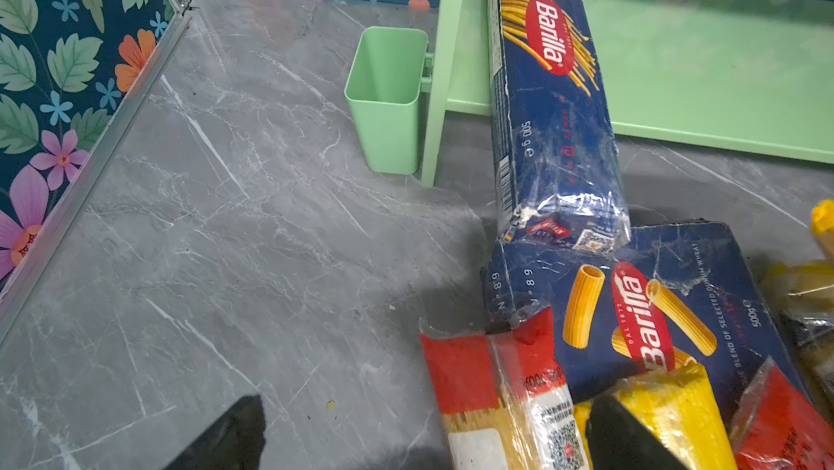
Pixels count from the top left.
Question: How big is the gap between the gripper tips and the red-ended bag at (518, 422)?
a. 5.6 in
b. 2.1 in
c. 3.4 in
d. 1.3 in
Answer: a. 5.6 in

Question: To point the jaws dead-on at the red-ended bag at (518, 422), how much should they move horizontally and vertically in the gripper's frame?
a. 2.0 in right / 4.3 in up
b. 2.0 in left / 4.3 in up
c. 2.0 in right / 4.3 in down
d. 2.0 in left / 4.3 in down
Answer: c. 2.0 in right / 4.3 in down

